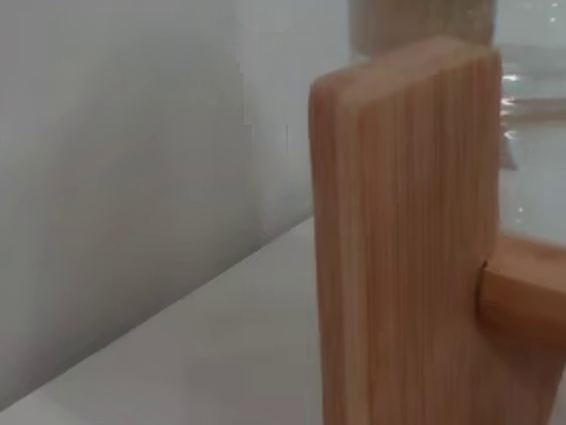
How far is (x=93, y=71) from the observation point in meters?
0.38

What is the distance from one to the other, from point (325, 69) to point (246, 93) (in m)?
0.04

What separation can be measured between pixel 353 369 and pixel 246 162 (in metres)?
0.23

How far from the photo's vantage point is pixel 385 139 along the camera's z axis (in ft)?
0.67

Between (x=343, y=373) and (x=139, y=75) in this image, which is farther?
(x=139, y=75)

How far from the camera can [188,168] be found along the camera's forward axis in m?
0.42

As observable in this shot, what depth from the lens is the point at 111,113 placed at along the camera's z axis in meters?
0.39

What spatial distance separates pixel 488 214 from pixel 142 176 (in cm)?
20.0

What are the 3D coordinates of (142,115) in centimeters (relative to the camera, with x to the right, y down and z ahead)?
(-4.6, -3.2, 39.8)

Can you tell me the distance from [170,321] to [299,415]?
0.07 metres

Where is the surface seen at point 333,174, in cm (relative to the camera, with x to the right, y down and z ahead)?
(0.8, -0.6, 20.5)

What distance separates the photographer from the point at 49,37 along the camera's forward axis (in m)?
0.36

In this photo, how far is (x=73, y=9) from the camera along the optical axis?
364 mm

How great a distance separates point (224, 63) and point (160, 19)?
0.122 ft

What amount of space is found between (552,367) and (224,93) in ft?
0.67

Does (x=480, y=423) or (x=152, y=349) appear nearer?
(x=480, y=423)

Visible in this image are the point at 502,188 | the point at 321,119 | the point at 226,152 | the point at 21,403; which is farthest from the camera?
the point at 226,152

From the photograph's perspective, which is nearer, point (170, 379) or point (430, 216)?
point (430, 216)

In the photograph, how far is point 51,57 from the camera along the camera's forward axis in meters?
0.36

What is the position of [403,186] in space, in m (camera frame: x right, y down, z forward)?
(0.020, -0.004, 0.210)

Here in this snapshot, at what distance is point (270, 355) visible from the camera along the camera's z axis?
1.263ft

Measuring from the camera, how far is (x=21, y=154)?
362mm

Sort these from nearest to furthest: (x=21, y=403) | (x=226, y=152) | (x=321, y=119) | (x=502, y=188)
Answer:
(x=321, y=119) → (x=502, y=188) → (x=21, y=403) → (x=226, y=152)
